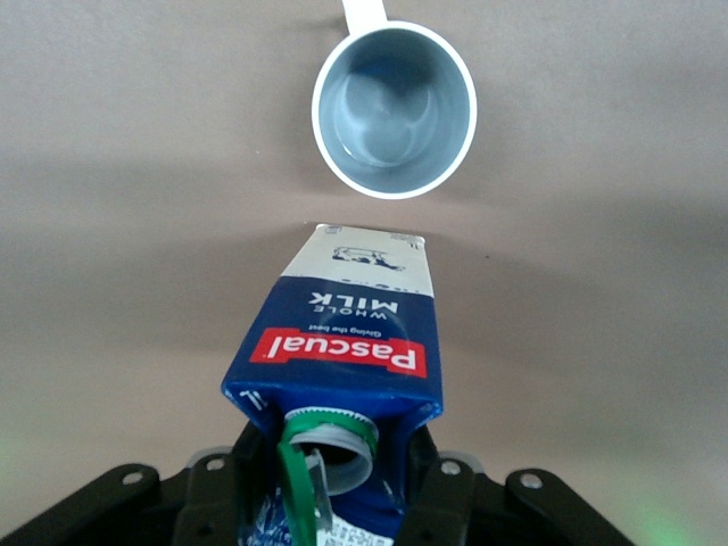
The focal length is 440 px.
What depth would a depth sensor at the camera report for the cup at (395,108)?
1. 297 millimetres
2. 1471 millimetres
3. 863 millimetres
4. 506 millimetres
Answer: 1
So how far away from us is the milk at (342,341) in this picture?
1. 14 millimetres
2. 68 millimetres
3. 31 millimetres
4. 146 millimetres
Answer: 4
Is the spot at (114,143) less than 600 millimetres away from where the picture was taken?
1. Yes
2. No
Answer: 1
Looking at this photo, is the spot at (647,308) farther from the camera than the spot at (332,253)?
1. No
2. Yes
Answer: 2
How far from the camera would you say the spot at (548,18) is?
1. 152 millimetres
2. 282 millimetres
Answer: 2
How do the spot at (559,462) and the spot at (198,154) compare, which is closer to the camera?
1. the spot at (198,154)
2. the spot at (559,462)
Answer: 1
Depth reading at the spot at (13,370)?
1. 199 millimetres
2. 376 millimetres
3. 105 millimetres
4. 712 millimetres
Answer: 2
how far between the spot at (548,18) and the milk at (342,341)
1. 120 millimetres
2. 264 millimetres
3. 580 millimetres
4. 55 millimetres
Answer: 2
